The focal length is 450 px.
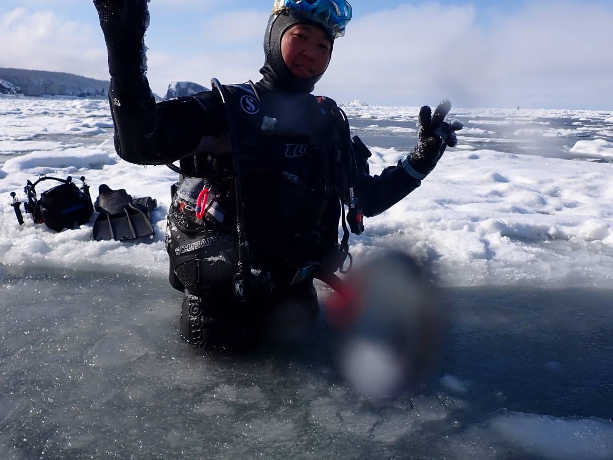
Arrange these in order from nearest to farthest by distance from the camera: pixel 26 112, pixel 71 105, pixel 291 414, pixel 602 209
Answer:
1. pixel 291 414
2. pixel 602 209
3. pixel 26 112
4. pixel 71 105

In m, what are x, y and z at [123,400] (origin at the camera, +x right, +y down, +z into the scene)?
(-0.74, 0.69, 1.80)

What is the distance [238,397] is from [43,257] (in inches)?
89.2

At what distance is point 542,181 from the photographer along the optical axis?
728 centimetres

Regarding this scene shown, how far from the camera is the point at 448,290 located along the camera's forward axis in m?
3.07

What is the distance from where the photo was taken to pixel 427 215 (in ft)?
15.0

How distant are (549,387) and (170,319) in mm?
1887

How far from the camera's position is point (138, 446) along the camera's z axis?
1.56 m

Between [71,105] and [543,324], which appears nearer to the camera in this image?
[543,324]

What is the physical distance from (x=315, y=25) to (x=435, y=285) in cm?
187

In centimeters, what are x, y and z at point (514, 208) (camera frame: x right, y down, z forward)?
(236, -25, 528)

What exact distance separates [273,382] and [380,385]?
47 centimetres

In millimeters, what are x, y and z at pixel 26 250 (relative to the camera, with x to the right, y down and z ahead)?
(-2117, 156, 3322)

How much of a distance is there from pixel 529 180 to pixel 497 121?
29028 mm

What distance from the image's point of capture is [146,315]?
100 inches

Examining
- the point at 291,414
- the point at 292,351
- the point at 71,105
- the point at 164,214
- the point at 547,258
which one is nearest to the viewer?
the point at 291,414

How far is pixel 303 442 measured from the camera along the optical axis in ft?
5.30

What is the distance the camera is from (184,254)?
88.0 inches

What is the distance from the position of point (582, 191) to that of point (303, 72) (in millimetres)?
5622

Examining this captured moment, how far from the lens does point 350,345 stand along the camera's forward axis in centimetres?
229

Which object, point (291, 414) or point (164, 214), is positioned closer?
point (291, 414)

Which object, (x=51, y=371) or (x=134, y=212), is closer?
(x=51, y=371)

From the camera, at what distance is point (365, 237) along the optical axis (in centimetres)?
409
